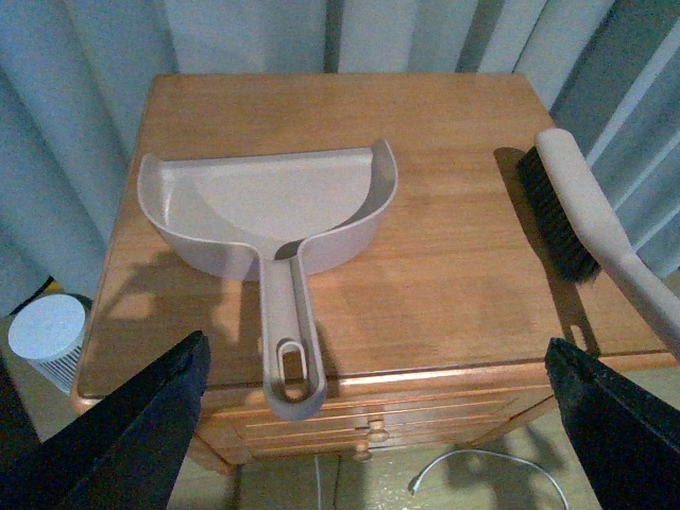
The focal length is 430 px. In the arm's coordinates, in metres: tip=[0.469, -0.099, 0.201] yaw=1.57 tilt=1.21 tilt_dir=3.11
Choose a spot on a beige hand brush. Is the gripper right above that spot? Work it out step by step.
Beige hand brush: at (579, 207)
Spot straight below the gripper: (325, 505)
Offset right in the picture ≈ 0.200 m
Offset up in the picture ≈ 0.207 m
Picture right, in the arm's axes = (cos(yaw), sin(yaw)) = (cos(1.57), sin(1.57)) = (0.001, 1.000)
Picture up, in the arm's axes = (-sin(yaw), cos(yaw)) = (-1.000, 0.001)
Move = offset right * picture right + offset up * picture up = 0.200 * (0.001, 1.000) + 0.207 * (-1.000, 0.001) = (-0.207, 0.200) m
Target = tip + move = (0.469, -0.099) + (-0.207, 0.200) = (0.262, 0.101) m
Distance to move = sqrt((-0.207)^2 + 0.200^2) = 0.288 m
Lined up (within 0.02 m)? 0.288 >= 0.02, so no
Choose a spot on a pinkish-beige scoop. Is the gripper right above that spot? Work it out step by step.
Pinkish-beige scoop: at (271, 218)
Spot straight below the gripper: (325, 505)
Offset right in the picture ≈ -0.056 m
Offset up in the picture ≈ 0.228 m
Picture right, in the arm's axes = (cos(yaw), sin(yaw)) = (cos(1.57), sin(1.57)) = (0.001, 1.000)
Picture up, in the arm's axes = (-sin(yaw), cos(yaw)) = (-1.000, 0.001)
Move = offset right * picture right + offset up * picture up = -0.056 * (0.001, 1.000) + 0.228 * (-1.000, 0.001) = (-0.228, -0.056) m
Target = tip + move = (0.469, -0.099) + (-0.228, -0.056) = (0.241, -0.155) m
Distance to move = sqrt((-0.228)^2 + (-0.056)^2) = 0.235 m
Lined up (within 0.02 m)? 0.235 >= 0.02, so no
